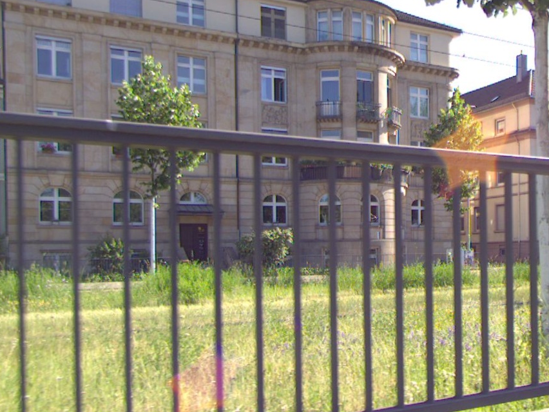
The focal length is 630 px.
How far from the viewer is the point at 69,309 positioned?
36.1 ft

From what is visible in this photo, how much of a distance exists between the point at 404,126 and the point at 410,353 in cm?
3964

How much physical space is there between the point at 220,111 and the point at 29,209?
11.5 meters

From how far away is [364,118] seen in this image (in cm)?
3990

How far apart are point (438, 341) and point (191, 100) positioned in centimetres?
1345

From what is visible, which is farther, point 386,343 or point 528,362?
point 386,343

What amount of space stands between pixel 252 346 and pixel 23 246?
102 ft

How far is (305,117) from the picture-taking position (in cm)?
4040

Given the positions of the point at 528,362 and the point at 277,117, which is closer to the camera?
the point at 528,362

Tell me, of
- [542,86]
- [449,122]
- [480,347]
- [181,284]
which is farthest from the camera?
[449,122]

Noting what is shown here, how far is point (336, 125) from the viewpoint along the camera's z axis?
39.9 m

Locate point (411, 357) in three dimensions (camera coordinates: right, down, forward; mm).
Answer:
(1118, 1185, 5005)

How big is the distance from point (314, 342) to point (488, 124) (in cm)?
4986

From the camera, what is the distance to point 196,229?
1815 millimetres

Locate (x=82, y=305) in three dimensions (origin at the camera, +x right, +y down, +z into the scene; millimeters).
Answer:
(-3338, 1722, 11793)

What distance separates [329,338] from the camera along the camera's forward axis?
576 cm

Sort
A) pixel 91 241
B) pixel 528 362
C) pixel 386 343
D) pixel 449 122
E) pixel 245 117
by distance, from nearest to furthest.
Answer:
1. pixel 528 362
2. pixel 386 343
3. pixel 449 122
4. pixel 91 241
5. pixel 245 117

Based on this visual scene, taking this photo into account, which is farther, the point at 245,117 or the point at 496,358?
the point at 245,117

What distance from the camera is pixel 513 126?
159 ft

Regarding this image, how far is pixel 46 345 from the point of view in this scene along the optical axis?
5608mm

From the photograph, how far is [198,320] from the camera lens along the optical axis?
9451mm

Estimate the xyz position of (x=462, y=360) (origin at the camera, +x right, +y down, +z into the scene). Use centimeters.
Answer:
(151, 118, 485)

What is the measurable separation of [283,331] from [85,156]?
101ft
